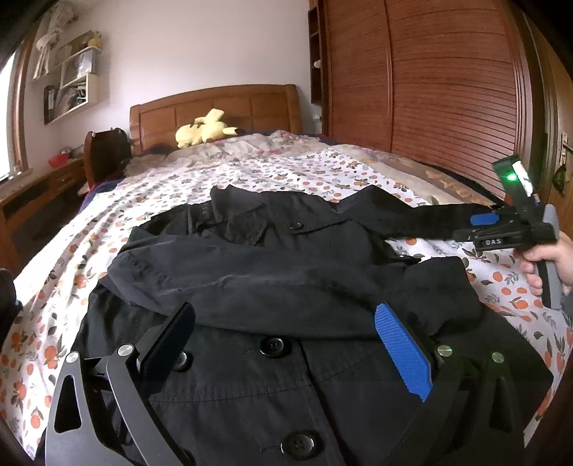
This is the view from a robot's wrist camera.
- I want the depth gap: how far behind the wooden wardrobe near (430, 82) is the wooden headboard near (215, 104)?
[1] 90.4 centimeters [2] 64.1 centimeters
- 1
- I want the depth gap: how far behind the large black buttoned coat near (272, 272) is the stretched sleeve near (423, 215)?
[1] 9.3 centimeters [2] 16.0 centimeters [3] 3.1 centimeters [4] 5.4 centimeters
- 1
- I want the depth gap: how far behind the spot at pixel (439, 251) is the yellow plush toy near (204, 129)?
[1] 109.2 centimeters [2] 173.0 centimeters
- 1
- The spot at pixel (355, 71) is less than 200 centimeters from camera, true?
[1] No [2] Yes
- 2
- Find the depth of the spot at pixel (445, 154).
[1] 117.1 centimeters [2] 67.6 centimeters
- 2
